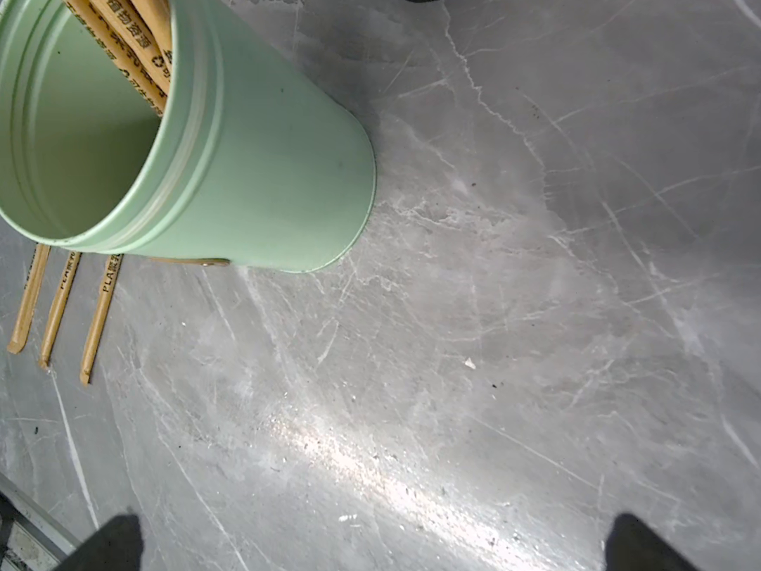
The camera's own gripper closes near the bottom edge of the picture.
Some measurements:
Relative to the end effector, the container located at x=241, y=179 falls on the left.
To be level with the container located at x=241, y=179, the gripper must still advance 4 in.
